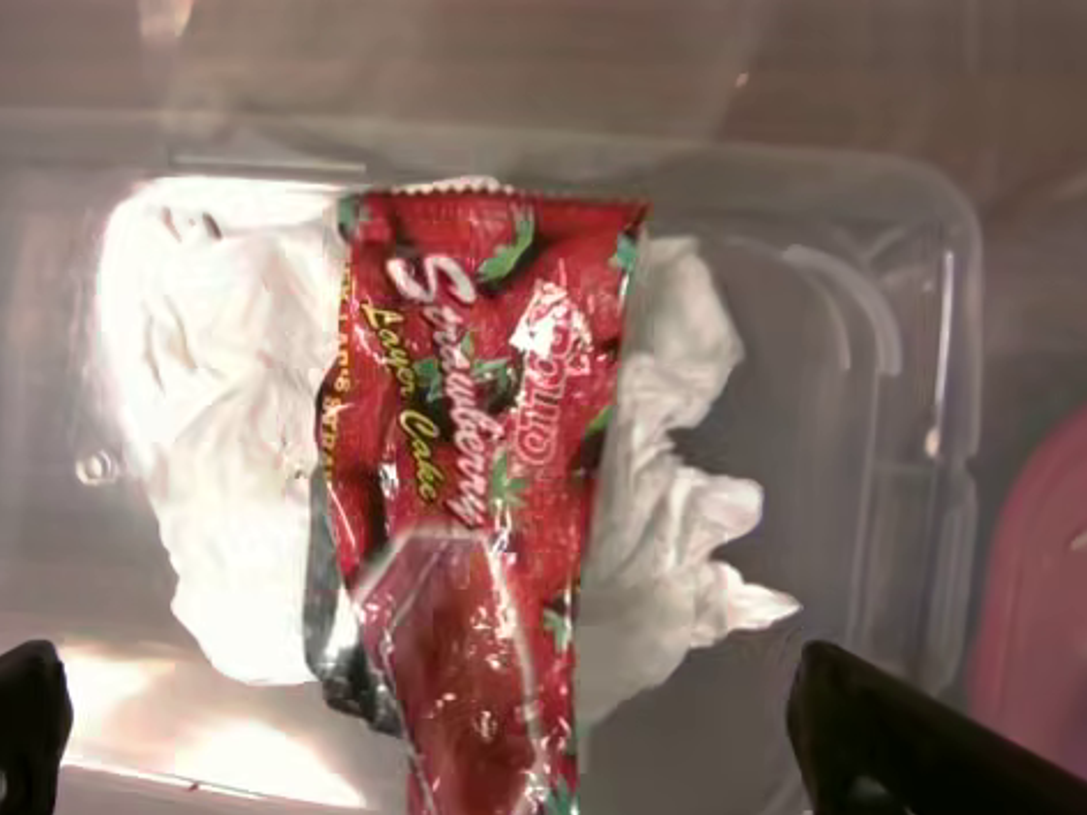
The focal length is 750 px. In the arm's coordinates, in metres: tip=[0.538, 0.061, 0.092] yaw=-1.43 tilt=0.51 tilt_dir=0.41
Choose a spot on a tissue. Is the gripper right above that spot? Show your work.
Tissue: at (215, 390)
Where the gripper would land: (465, 603)
Offset right in the picture ≈ -0.063 m
Offset up in the picture ≈ 0.042 m
Picture right, in the arm's axes = (cos(yaw), sin(yaw)) = (cos(-1.43), sin(-1.43)) = (0.140, -0.990)
Picture up, in the arm's axes = (-sin(yaw), cos(yaw)) = (0.990, 0.140)
Move = offset right × picture right + offset up × picture up = -0.063 × (0.140, -0.990) + 0.042 × (0.990, 0.140) = (0.033, 0.068) m
Goal = tip + move = (0.538, 0.061) + (0.033, 0.068) = (0.571, 0.129) m
Distance to move = √(0.033² + 0.068²) = 0.076 m
Lined up (within 0.02 m)? 0.076 ≥ 0.02, so no
